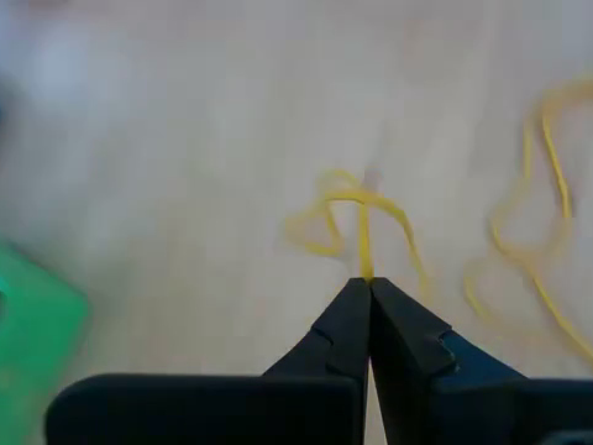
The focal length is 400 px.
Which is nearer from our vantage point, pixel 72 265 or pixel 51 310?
pixel 51 310

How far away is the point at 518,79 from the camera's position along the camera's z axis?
177 mm

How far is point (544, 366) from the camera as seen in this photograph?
0.155 metres

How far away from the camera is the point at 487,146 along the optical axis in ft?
0.580

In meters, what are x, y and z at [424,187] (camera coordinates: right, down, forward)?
(0.060, -0.016, 0.183)

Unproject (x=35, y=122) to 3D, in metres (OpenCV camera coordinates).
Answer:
(-0.165, -0.063, 0.267)

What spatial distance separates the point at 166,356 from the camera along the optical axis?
0.211 metres

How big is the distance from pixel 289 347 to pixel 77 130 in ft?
0.610

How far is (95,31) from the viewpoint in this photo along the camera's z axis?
0.866 ft

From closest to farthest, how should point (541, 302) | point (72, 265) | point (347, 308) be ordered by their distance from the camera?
point (347, 308), point (541, 302), point (72, 265)

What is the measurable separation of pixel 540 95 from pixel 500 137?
0.085ft

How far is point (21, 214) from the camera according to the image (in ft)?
0.845

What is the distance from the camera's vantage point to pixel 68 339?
22.5 cm

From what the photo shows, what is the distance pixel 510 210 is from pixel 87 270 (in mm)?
225

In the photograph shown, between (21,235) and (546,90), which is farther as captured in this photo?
(21,235)

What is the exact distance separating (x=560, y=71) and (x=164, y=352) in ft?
0.770

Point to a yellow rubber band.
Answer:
(365,247)

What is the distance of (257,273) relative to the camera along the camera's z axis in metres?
0.202
